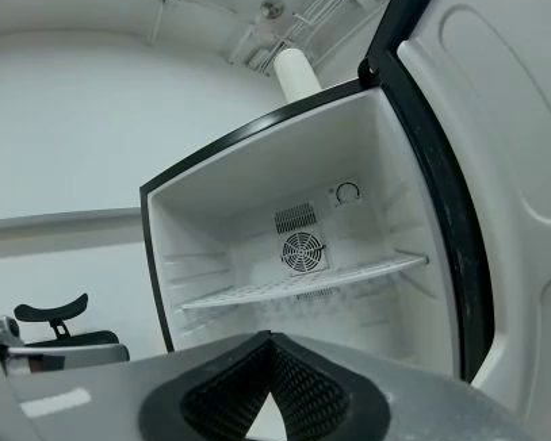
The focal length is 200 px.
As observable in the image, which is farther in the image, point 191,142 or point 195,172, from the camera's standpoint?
point 191,142

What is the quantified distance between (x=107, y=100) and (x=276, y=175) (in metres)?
1.330

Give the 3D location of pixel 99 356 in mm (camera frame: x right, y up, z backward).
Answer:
(-146, -111, -116)

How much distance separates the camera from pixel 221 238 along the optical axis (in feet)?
1.525

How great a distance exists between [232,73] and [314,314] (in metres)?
2.013

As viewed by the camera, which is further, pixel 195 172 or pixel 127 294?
pixel 127 294

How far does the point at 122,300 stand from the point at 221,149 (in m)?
0.987

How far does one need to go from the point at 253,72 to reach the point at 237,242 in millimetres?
2044

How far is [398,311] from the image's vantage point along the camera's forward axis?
1.113ft

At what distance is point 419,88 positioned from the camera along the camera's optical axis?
124 mm

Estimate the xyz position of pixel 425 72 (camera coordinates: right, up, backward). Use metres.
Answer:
(0.111, 0.111, -0.114)

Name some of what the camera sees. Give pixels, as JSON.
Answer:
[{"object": "shelf", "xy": [303, 282]}]

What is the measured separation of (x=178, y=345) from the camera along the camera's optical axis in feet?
0.889

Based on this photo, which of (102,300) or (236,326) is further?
(102,300)

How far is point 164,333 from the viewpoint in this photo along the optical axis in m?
0.276

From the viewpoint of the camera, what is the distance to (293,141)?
0.268m

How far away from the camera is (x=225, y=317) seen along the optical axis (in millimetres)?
386

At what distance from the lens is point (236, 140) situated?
257mm
